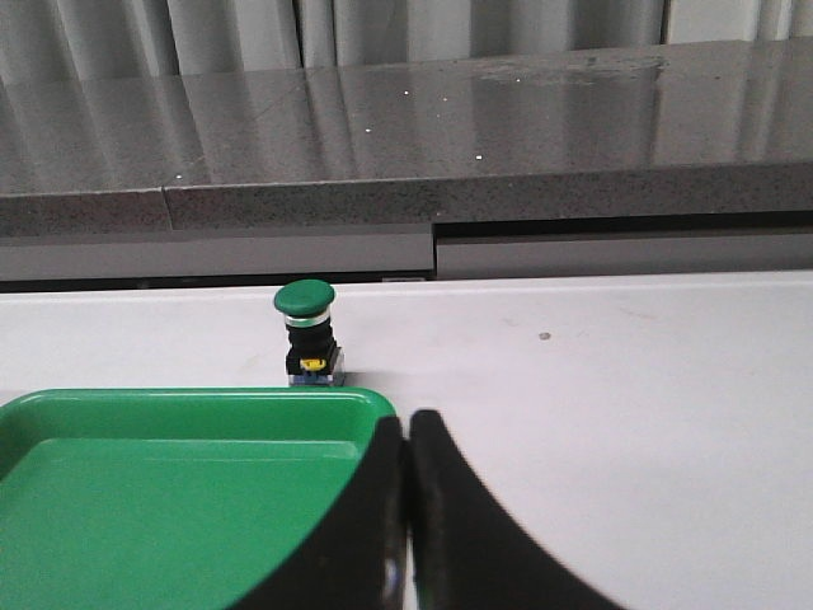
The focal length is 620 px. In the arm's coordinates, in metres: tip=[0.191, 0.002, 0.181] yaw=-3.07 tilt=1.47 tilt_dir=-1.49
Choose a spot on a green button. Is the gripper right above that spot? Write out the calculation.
Green button: pixel (309, 331)
Going straight down, the gripper lands: below the picture
Gap right in the picture ≈ -0.072 m
Gap up in the picture ≈ 0.244 m
Picture right, in the arm's axes = (cos(yaw), sin(yaw)) = (cos(-3.07), sin(-3.07)) = (-0.997, -0.072)
Picture up, in the arm's axes = (-sin(yaw), cos(yaw)) = (0.072, -0.997)
Move = gap right · picture right + gap up · picture up = -0.072 · (-0.997, -0.072) + 0.244 · (0.072, -0.997) = (0.089, -0.238) m
Goal = tip + move = (0.191, 0.002) + (0.089, -0.238) = (0.280, -0.236) m
Length of the move = √(0.089² + (-0.238)²) = 0.254 m
Lined up (within 0.02 m)? 0.254 ≥ 0.02, so no
